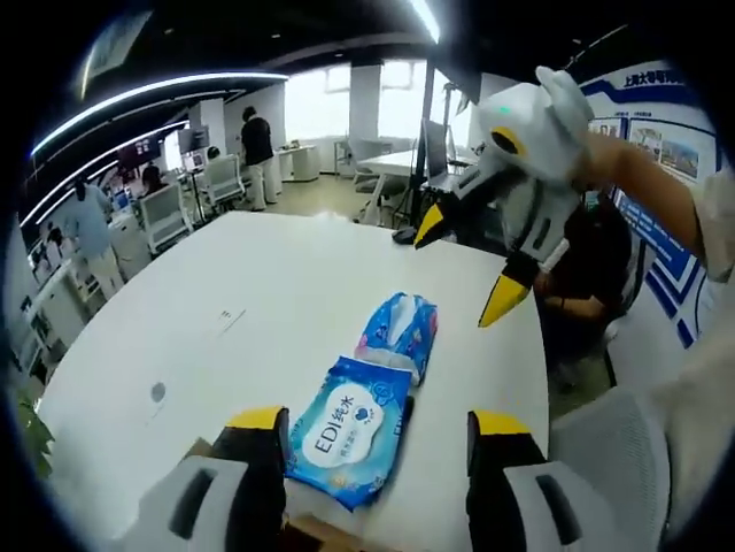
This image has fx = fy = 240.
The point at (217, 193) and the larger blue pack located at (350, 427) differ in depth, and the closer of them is the larger blue pack located at (350, 427).
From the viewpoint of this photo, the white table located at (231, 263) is 559 mm away.
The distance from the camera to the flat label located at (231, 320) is 407 mm.
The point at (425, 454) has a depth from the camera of 248 mm.
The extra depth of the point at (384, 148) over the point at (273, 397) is 3167 mm.
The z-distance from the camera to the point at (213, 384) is 299 mm.
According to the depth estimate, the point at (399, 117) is 3260 mm from the camera.
